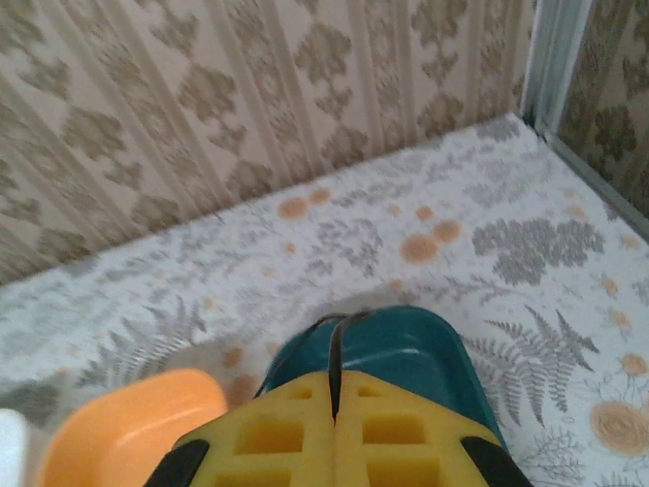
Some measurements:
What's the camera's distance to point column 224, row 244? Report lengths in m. Close to 0.531 metres.
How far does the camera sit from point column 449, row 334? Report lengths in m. Approximately 0.323 metres.
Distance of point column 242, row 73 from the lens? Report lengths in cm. Approximately 45.6 centimetres.
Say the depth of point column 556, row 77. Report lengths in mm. I'd estimate 517 millimetres.
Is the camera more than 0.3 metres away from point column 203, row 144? yes
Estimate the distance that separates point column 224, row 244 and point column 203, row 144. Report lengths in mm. I'd say 129 millimetres.
